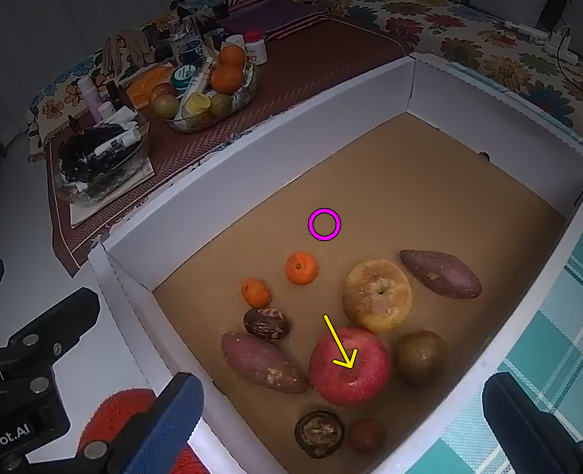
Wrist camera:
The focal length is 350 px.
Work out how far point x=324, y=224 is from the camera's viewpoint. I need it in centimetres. The camera depth at point x=324, y=224 is 39.3 cm.
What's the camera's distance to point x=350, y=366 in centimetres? Point x=350, y=366 lies at roughly 25.3 cm from the camera.
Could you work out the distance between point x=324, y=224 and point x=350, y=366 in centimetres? A string stretched from point x=324, y=224 to point x=350, y=366 would measure 18.1 cm.
